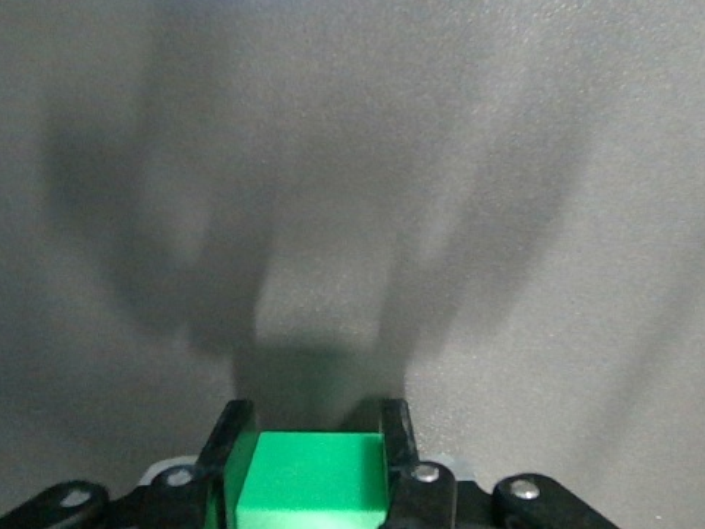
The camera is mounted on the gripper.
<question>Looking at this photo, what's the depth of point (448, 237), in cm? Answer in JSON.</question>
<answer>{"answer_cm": 16}</answer>
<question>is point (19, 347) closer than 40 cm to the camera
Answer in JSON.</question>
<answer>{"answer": true}</answer>
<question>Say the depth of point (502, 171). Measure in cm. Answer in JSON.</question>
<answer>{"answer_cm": 15}</answer>
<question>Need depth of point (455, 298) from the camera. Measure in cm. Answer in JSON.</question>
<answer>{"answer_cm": 16}</answer>
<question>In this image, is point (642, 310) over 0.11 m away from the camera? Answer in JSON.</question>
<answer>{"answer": true}</answer>
